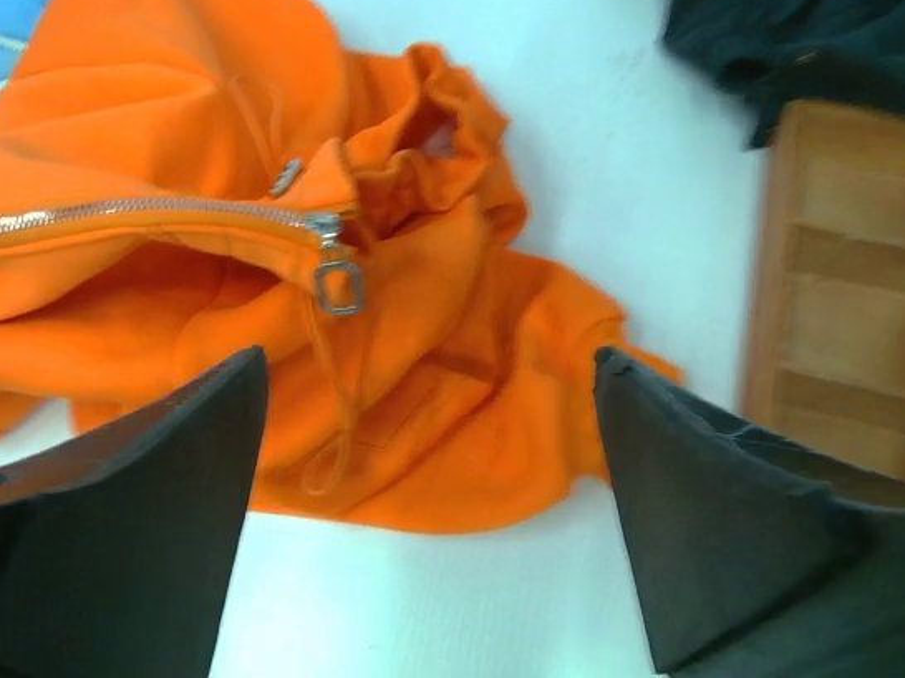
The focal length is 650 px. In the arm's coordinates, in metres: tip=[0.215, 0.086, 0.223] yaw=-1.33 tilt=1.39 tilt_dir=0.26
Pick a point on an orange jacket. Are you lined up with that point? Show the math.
Orange jacket: pixel (136, 221)
Where the gripper would land, going straight down: (486, 498)
Gap right in the picture: about -0.108 m
Gap up in the picture: about 0.070 m
Picture right, in the arm's axes = (cos(yaw), sin(yaw)) = (cos(-1.33), sin(-1.33)) = (0.238, -0.971)
Picture up, in the arm's axes = (-sin(yaw), cos(yaw)) = (0.971, 0.238)
Move = gap right * picture right + gap up * picture up = -0.108 * (0.238, -0.971) + 0.070 * (0.971, 0.238) = (0.042, 0.122) m
New position = tip + move = (0.215, 0.086) + (0.042, 0.122) = (0.257, 0.208) m
Distance to move = sqrt(0.042^2 + 0.122^2) = 0.129 m
Lined up (within 0.02 m)? 0.129 >= 0.02, so no
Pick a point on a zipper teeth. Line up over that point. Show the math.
Zipper teeth: pixel (0, 226)
Where the gripper would land, going straight down: (486, 498)
Gap right in the picture: about -0.160 m
Gap up in the picture: about 0.071 m
Picture right, in the arm's axes = (cos(yaw), sin(yaw)) = (cos(-1.33), sin(-1.33)) = (0.238, -0.971)
Picture up, in the arm's axes = (-sin(yaw), cos(yaw)) = (0.971, 0.238)
Move = gap right * picture right + gap up * picture up = -0.160 * (0.238, -0.971) + 0.071 * (0.971, 0.238) = (0.031, 0.172) m
New position = tip + move = (0.215, 0.086) + (0.031, 0.172) = (0.246, 0.258) m
Distance to move = sqrt(0.031^2 + 0.172^2) = 0.175 m
Lined up before the move (within 0.02 m)? 0.175 >= 0.02, so no
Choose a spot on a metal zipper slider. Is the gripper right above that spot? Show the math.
Metal zipper slider: pixel (325, 226)
Where the gripper would land, going straight down: (486, 498)
Gap right in the picture: about -0.047 m
Gap up in the picture: about 0.074 m
Picture right, in the arm's axes = (cos(yaw), sin(yaw)) = (cos(-1.33), sin(-1.33)) = (0.238, -0.971)
Picture up, in the arm's axes = (-sin(yaw), cos(yaw)) = (0.971, 0.238)
Move = gap right * picture right + gap up * picture up = -0.047 * (0.238, -0.971) + 0.074 * (0.971, 0.238) = (0.061, 0.063) m
New position = tip + move = (0.215, 0.086) + (0.061, 0.063) = (0.276, 0.149) m
Distance to move = sqrt(0.061^2 + 0.063^2) = 0.088 m
Lined up (within 0.02 m)? 0.088 >= 0.02, so no
